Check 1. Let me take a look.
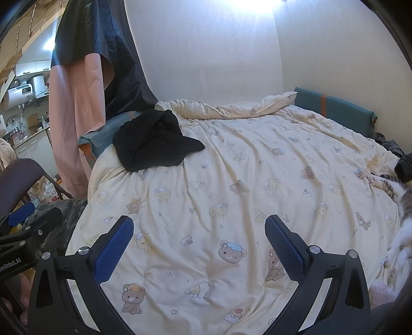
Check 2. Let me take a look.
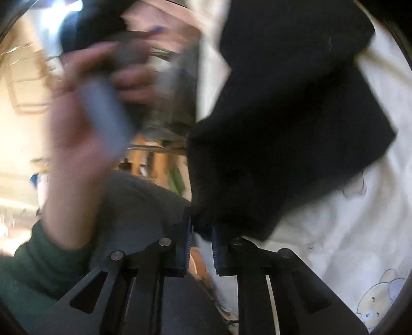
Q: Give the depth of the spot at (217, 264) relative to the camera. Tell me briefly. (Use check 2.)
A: Close to 0.065 meters.
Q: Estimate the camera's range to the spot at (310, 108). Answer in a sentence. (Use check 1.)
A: I'd estimate 0.969 meters.
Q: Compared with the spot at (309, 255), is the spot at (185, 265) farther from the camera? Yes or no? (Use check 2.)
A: No.
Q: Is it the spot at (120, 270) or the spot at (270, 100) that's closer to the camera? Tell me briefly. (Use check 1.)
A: the spot at (120, 270)
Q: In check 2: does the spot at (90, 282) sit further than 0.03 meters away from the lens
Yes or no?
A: Yes.
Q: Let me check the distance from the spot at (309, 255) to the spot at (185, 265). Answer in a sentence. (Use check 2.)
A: The distance is about 0.101 meters.
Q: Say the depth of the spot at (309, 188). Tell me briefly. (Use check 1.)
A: About 0.360 meters from the camera.
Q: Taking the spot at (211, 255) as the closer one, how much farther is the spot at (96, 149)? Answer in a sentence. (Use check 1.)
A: It's 0.233 meters deeper.
